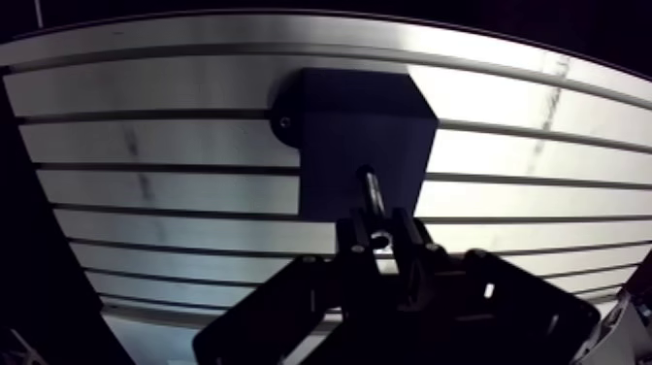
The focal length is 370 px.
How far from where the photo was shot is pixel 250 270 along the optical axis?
0.372m

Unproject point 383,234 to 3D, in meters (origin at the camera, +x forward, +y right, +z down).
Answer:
(0.172, 0.034, 0.023)

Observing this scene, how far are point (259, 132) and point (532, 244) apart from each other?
1.035 ft

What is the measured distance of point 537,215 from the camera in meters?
0.333

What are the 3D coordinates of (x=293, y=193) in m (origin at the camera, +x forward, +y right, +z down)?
(0.311, -0.015, 0.006)

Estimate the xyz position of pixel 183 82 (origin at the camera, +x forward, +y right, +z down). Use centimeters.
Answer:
(24.8, -9.1, -7.4)

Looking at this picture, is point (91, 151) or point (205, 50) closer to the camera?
point (205, 50)

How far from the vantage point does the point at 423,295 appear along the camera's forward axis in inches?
4.89

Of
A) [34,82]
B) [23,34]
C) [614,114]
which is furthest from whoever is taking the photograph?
[614,114]

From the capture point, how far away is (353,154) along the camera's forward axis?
0.671 ft

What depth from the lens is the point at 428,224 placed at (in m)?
0.336

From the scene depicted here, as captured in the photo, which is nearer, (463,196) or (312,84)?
(312,84)

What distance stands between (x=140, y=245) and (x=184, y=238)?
58 mm

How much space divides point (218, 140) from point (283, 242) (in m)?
0.120

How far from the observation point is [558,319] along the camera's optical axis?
9.4 cm

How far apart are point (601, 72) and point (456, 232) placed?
0.207 metres

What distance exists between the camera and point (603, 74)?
0.237 meters

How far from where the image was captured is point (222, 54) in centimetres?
23.7

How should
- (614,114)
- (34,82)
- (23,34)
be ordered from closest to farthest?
(23,34) → (34,82) → (614,114)

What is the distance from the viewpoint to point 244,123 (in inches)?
10.62

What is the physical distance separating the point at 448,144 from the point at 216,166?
0.188 metres

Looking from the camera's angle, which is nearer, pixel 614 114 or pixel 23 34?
pixel 23 34

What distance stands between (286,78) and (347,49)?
0.151ft
